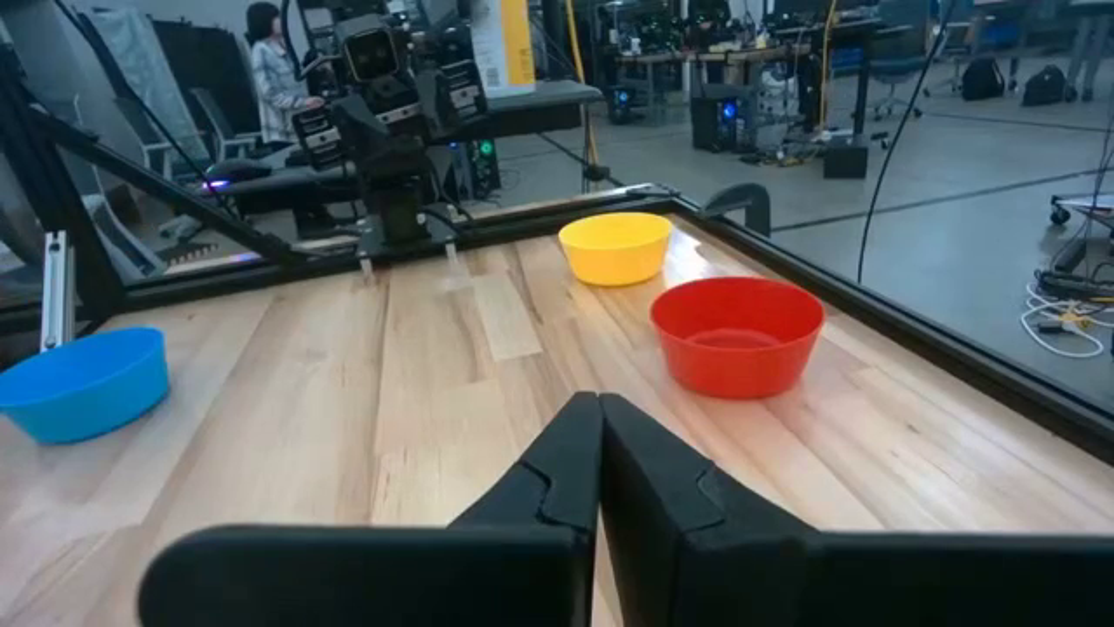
Which is closer to where the photo was taken from, the red bowl seen at x=737, y=323 or the yellow bowl seen at x=610, y=260? Answer: The red bowl.
I'm about to grab the red bowl seen at x=737, y=323. How wide is it? Answer: 3.9 inches.
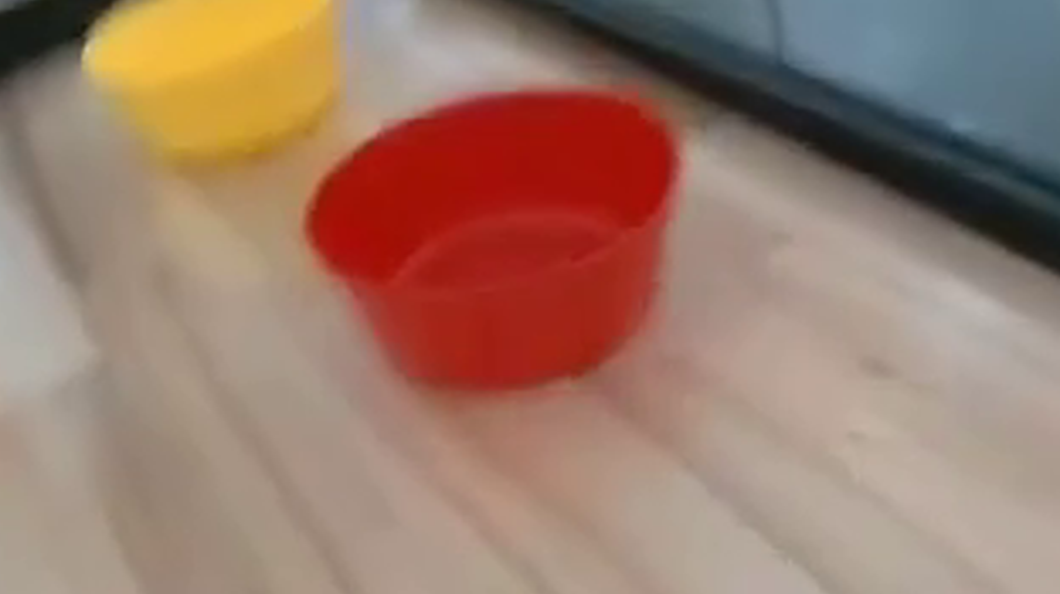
Which is closer to where the photo was taken from, the yellow bowl seen at x=185, y=32 or the red bowl seen at x=487, y=218? Answer: The red bowl.
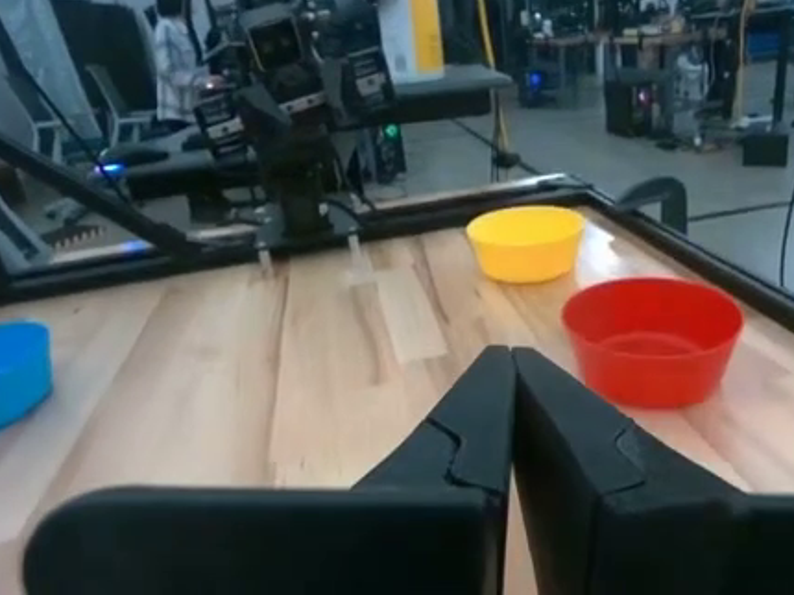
Which is closer to where the photo was taken from, the yellow bowl seen at x=527, y=252 or the red bowl seen at x=654, y=327? Answer: The red bowl.
